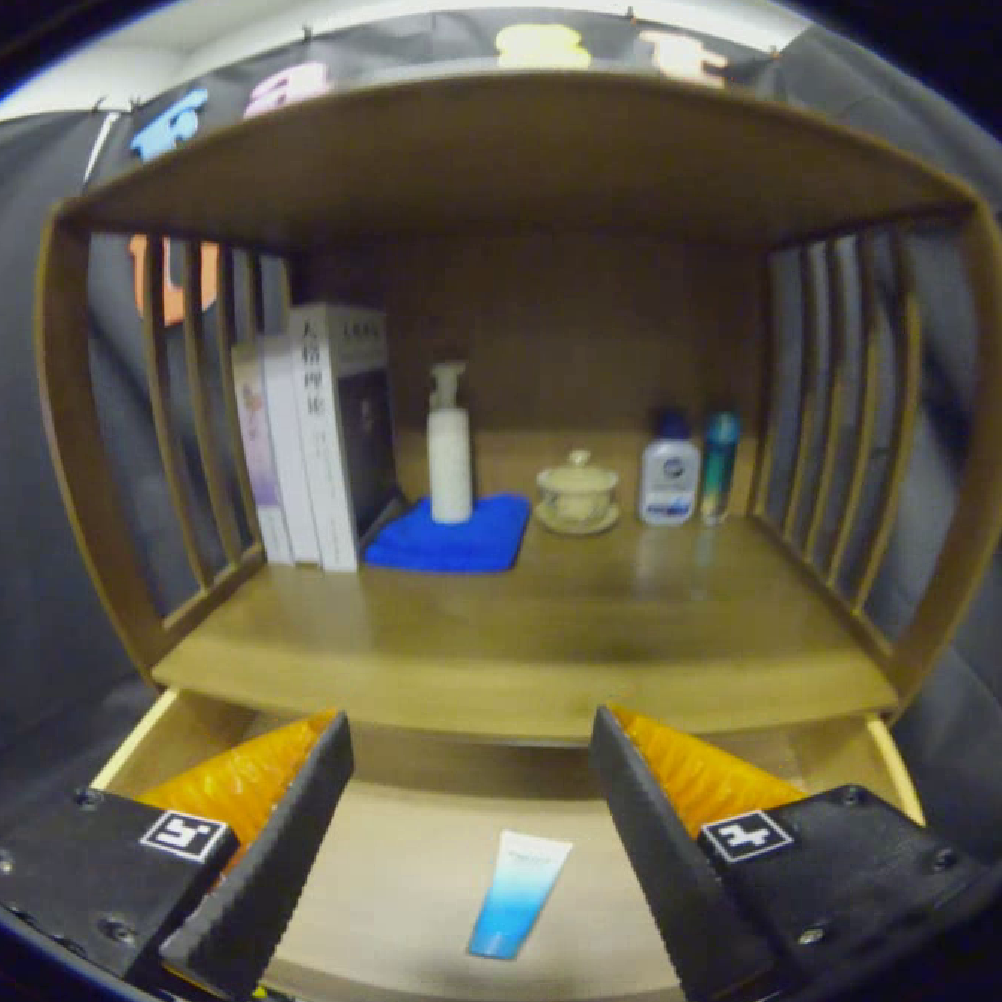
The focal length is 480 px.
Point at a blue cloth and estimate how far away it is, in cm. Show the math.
Pixel: (454, 536)
Edge pixels: (374, 540), (523, 532)
Apparent span = √((523 - 374)² + (540 - 532)²) = 149 px
Real span ≈ 14.2 cm
Distance = focal length · real span / apparent span = 480 · 14.2 / 149 = 45.7 cm
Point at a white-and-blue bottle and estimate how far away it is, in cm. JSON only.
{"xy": [669, 471], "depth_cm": 47.4}
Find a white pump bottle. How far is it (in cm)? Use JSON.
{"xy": [450, 447], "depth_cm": 48.0}
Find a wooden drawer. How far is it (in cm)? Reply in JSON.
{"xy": [410, 876], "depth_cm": 23.4}
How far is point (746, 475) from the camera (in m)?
0.498
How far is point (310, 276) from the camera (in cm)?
44.7
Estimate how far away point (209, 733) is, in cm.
30.0
